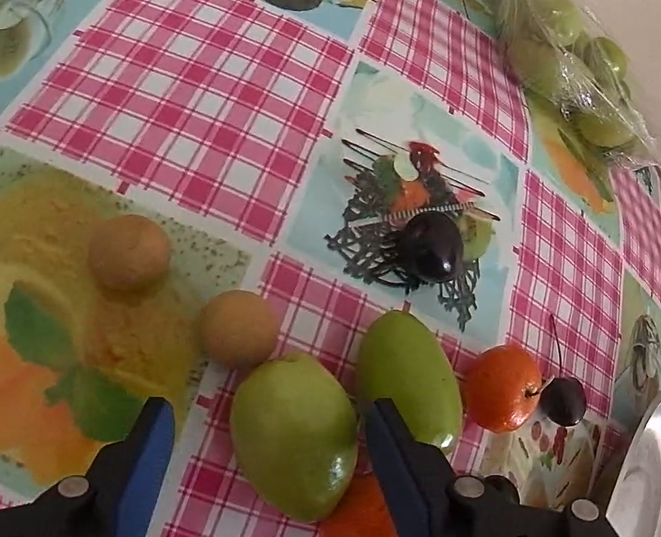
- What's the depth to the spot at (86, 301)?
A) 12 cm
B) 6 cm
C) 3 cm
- A) 12 cm
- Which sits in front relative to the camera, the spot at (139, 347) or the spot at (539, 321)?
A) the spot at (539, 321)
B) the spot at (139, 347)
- B) the spot at (139, 347)
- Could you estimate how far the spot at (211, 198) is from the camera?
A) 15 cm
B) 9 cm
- A) 15 cm
